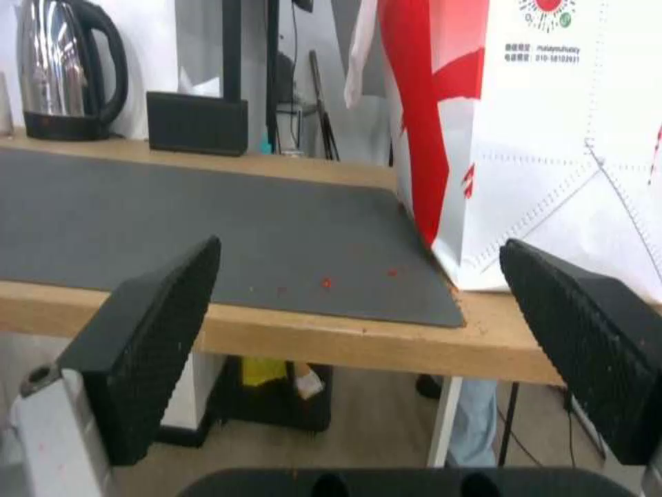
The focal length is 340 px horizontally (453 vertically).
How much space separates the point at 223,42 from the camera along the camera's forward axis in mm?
922

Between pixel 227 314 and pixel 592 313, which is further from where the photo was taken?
pixel 227 314

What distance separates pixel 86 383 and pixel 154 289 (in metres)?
0.023

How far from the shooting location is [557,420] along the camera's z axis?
1.415m

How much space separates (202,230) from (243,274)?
4.35 inches

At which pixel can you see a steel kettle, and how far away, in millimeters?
[65,70], 698 millimeters

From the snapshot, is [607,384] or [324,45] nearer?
[607,384]

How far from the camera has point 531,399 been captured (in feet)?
4.945

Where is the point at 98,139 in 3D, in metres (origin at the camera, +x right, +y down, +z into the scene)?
(-0.557, -0.191, 0.780)

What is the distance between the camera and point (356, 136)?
2.899 meters

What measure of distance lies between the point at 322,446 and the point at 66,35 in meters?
1.133

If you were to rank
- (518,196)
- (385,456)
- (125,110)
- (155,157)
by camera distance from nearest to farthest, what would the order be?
(518,196) → (155,157) → (125,110) → (385,456)

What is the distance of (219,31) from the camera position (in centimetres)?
96.0

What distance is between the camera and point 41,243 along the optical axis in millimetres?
300

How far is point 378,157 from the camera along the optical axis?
291.7 centimetres

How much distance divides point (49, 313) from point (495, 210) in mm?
349

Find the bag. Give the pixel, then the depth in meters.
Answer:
(551,139), 0.267 meters

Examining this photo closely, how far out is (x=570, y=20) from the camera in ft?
0.835

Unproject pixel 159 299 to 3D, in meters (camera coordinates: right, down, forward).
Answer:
(-0.042, 0.010, 0.081)
